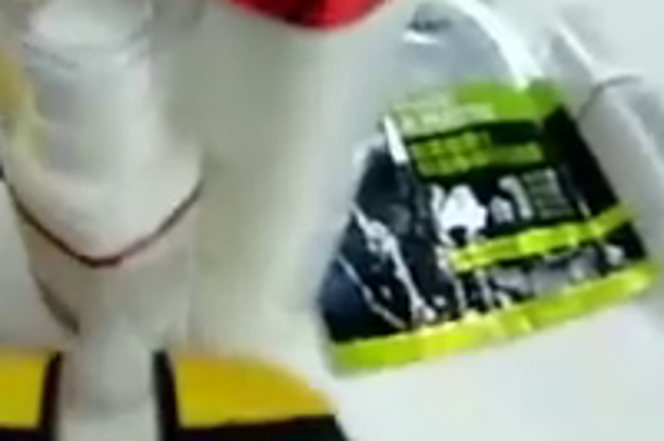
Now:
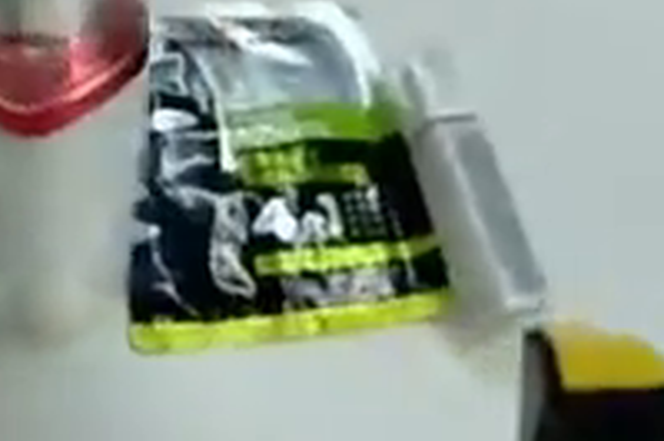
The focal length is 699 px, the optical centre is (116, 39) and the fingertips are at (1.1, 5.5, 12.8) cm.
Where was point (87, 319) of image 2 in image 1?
[282, 345]
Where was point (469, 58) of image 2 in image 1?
[615, 23]
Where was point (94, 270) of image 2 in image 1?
[288, 282]
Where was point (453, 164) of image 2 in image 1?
[630, 126]
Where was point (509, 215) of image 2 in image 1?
out of view
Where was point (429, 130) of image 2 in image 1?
[599, 96]
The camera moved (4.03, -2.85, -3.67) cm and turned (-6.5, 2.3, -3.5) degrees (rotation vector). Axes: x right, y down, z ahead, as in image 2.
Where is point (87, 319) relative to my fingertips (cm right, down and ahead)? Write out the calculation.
In image 1: (282, 345)
Lens distortion: large, but it mostly cancels out here
Corrected for the turn = (282, 345) rotated by (6.5, -2.3, 3.5) degrees = (231, 261)
Disparity in x = 231 - 87 = 144 px
Pixels from centre = 231 - 116 = 115 px
Depth = (focal length × move right - pixels from centre × move ahead) / disparity = (699 × 4.03 - 115 × (-3.67)) / 144 = (2816.97 - (-422.05)) / 144 = 3239.02 / 144 = 22.5 cm
Right of the camera ≈ -1.0 cm
Down from the camera ≈ 9.6 cm
From the fingertips = (right, down, depth) - fingertips = (-1.0, 9.6, 22.5) - (1.1, 5.5, 12.8) = (-2.1, 4.1, 9.7) cm
If I closed now, would that point be between the fingertips? no
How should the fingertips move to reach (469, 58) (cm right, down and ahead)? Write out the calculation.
In image 1: (615, 23)
Lens distortion: too large to triangulate
Depth ≈ 30.4 cm
Right of the camera ≈ 16.9 cm
Down from the camera ≈ 0.9 cm
From the fingertips = (right, down, depth) - fingertips = (16.9, 0.9, 30.4) - (1.1, 5.5, 12.8) = (15.8, -4.6, 17.6) cm
If I closed now, would that point be between the fingertips? no
